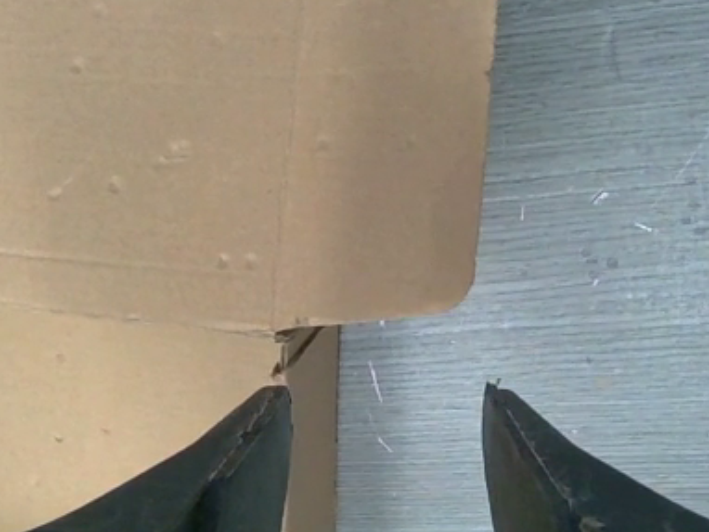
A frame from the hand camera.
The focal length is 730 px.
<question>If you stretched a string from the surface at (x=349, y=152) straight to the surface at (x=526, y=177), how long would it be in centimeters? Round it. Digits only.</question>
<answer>9</answer>
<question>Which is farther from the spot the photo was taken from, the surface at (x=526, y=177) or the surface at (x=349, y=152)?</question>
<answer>surface at (x=526, y=177)</answer>
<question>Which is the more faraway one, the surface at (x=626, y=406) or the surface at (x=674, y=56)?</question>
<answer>surface at (x=626, y=406)</answer>
